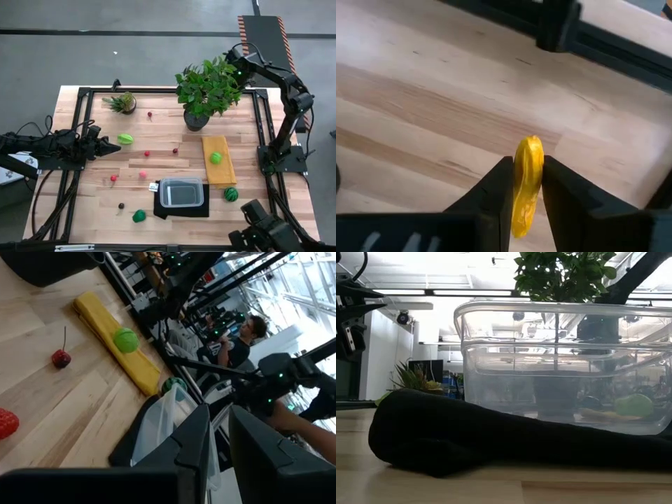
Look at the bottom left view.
With respect to the fingers, the cherry @ <61, 358> is located on the left.
